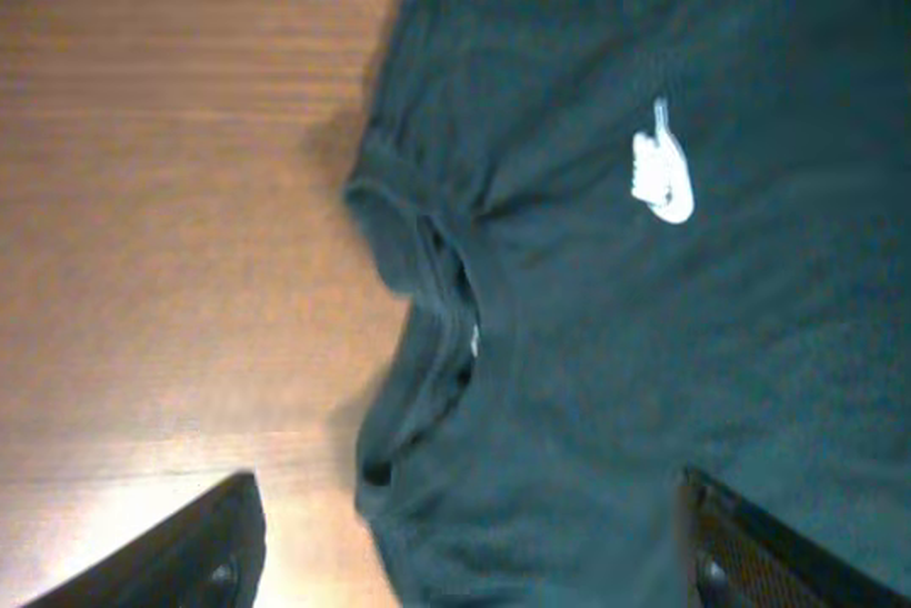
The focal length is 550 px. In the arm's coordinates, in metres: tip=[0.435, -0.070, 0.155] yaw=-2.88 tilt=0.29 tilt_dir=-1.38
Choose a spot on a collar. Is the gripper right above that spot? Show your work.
Collar: at (429, 320)
Spot straight below the gripper: (463, 321)
Error right in the image ≈ -0.017 m
Error up in the image ≈ -0.001 m
Image right, in the arm's axes = (cos(yaw), sin(yaw)) = (cos(-2.88), sin(-2.88)) = (-0.966, -0.259)
Image up, in the arm's axes = (-sin(yaw), cos(yaw)) = (0.259, -0.966)
Move = error right × image right + error up × image up = -0.017 × (-0.966, -0.259) + (-0.001) × (0.259, -0.966) = (0.016, 0.005) m
Target = tip + move = (0.435, -0.070) + (0.016, 0.005) = (0.451, -0.065) m
Distance to move = √(0.016² + 0.005²) = 0.017 m
Lined up (within 0.02 m)? 0.017 < 0.02, so yes
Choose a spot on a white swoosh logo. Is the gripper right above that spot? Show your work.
White swoosh logo: at (662, 163)
Spot straight below the gripper: (463, 321)
Error right in the image ≈ 0.089 m
Error up in the image ≈ 0.073 m
Image right, in the arm's axes = (cos(yaw), sin(yaw)) = (cos(-2.88), sin(-2.88)) = (-0.966, -0.259)
Image up, in the arm's axes = (-sin(yaw), cos(yaw)) = (0.259, -0.966)
Move = error right × image right + error up × image up = 0.089 × (-0.966, -0.259) + 0.073 × (0.259, -0.966) = (-0.067, -0.094) m
Target = tip + move = (0.435, -0.070) + (-0.067, -0.094) = (0.368, -0.164) m
Distance to move = √((-0.067)² + (-0.094)²) = 0.115 m
Lined up (within 0.02 m)? 0.115 ≥ 0.02, so no
